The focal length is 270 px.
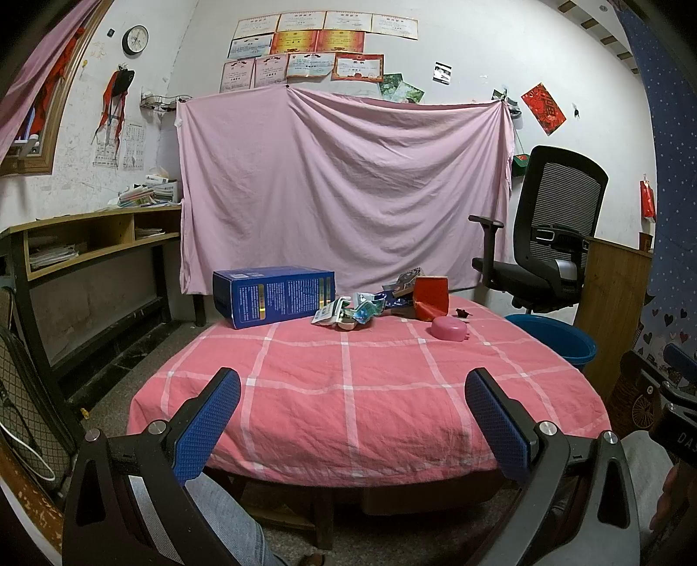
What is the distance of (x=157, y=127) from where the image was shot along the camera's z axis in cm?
105.9

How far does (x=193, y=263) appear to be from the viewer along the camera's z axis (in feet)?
3.964

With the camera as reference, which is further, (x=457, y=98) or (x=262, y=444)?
(x=457, y=98)

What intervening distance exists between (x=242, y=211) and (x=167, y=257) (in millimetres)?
601

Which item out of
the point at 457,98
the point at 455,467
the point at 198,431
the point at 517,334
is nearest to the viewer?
the point at 198,431

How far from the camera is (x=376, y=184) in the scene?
1276 millimetres

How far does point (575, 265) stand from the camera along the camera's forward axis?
2.411 ft

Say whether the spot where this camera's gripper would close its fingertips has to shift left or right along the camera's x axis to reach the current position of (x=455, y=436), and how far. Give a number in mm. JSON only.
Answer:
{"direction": "right", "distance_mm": 94}

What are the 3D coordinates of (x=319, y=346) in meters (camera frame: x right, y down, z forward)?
(-0.039, 0.069, 0.343)

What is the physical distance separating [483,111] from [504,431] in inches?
66.50

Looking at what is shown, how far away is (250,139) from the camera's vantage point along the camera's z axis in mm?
1148

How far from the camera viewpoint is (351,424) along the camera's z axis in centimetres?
21.9

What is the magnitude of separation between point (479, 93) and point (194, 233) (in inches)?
71.16

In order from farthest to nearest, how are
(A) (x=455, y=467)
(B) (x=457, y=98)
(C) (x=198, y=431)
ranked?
1. (B) (x=457, y=98)
2. (A) (x=455, y=467)
3. (C) (x=198, y=431)

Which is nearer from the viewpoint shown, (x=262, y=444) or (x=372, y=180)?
(x=262, y=444)

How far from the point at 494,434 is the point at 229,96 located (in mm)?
1670

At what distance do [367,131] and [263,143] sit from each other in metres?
0.532

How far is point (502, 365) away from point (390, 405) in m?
0.162

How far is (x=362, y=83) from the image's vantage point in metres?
1.115

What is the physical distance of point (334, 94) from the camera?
3.675 feet

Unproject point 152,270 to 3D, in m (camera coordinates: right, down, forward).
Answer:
(-1.209, -0.146, 1.304)

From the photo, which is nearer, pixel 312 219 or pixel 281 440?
pixel 281 440

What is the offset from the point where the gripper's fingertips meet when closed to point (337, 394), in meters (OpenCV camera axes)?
(-0.012, 0.064, 0.119)

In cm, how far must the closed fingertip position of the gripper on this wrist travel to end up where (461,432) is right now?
15.0

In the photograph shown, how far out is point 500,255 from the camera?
132.1 centimetres

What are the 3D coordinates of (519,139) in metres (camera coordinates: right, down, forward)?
(1.018, -0.928, 1.166)

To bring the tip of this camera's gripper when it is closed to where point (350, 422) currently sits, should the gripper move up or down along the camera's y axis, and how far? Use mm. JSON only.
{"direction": "down", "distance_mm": 80}
